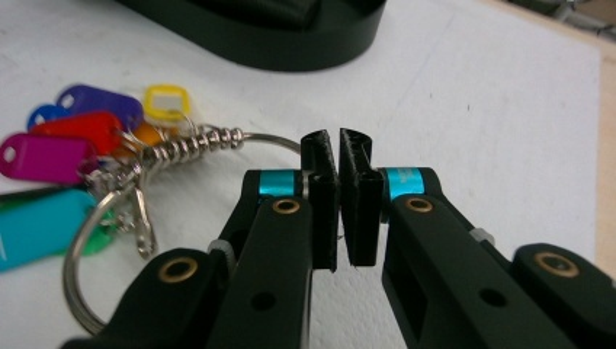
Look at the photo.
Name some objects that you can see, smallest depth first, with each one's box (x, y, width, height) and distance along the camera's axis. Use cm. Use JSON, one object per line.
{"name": "metal key ring", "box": [62, 125, 239, 209], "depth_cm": 11.5}
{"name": "colorful plastic key tag", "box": [0, 189, 112, 83], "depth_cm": 12.0}
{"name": "colorful plastic key tag", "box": [0, 134, 99, 51], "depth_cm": 13.4}
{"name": "colorful plastic key tag", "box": [31, 111, 91, 45], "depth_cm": 14.1}
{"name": "colorful plastic key tag", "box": [26, 105, 45, 26], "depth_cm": 14.4}
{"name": "colorful plastic key tag", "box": [112, 122, 65, 35], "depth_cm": 14.7}
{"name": "colorful plastic key tag", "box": [57, 84, 87, 47], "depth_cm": 14.8}
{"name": "colorful plastic key tag", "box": [144, 84, 46, 38], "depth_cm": 16.8}
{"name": "black plastic tray", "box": [118, 0, 267, 71], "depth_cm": 19.1}

